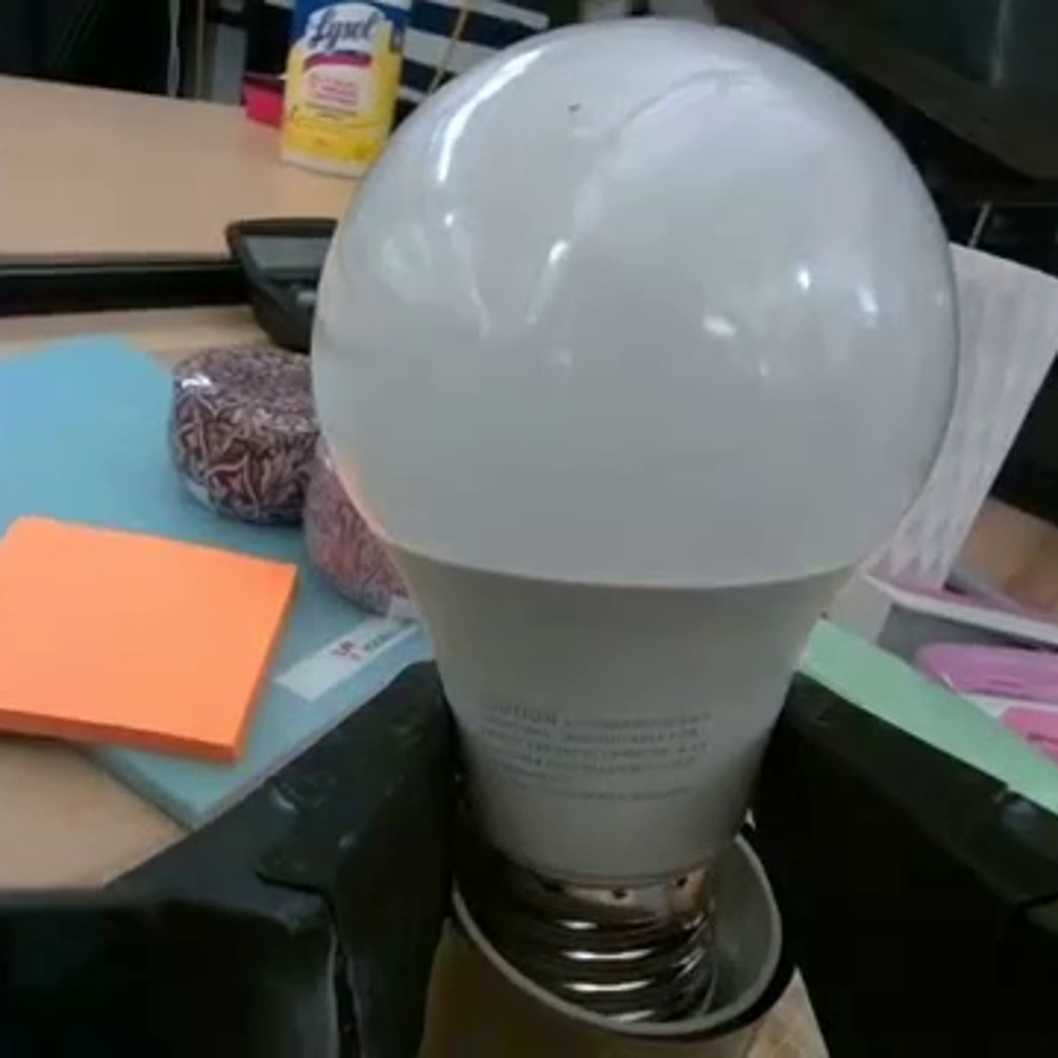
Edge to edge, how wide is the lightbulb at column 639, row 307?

Close to 4.7 centimeters.

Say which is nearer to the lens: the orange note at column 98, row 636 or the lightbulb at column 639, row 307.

The lightbulb is closer to the camera.

